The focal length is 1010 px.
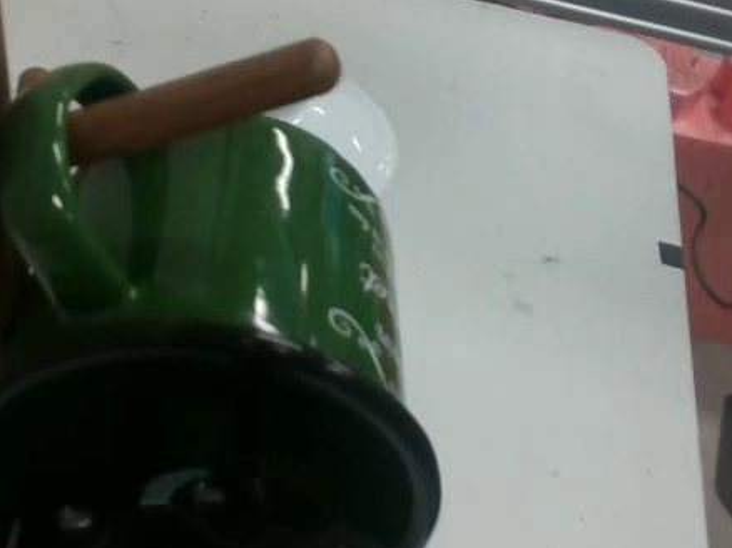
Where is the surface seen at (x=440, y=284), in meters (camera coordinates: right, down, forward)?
(0.039, 0.006, 0.539)

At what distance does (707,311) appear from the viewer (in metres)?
1.337

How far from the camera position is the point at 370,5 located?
2.282 ft

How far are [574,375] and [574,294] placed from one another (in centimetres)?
5.4

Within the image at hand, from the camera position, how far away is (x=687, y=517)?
0.474m

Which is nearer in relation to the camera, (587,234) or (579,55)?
(587,234)

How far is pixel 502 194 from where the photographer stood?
0.595 m

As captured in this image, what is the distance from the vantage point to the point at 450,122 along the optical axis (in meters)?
0.630

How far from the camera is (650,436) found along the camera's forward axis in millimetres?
500

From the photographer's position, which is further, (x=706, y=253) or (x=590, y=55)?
(x=706, y=253)

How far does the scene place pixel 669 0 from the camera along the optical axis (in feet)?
2.998

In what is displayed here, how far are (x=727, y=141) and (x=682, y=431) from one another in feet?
2.260

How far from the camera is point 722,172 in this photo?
1.145 meters

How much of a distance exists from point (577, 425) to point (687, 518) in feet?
0.205

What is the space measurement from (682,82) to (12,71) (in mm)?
778

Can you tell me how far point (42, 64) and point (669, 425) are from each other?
0.405 metres

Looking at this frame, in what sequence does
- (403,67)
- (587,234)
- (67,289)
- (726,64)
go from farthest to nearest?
(726,64) > (403,67) > (587,234) > (67,289)

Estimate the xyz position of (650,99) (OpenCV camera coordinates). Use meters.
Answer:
(0.189, -0.117, 0.683)

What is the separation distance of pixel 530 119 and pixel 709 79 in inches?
22.69

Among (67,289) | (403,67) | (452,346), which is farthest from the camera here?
(403,67)

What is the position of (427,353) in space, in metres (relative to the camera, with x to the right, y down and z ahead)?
(0.030, 0.040, 0.507)

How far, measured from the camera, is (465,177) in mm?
598

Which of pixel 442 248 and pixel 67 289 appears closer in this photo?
pixel 67 289
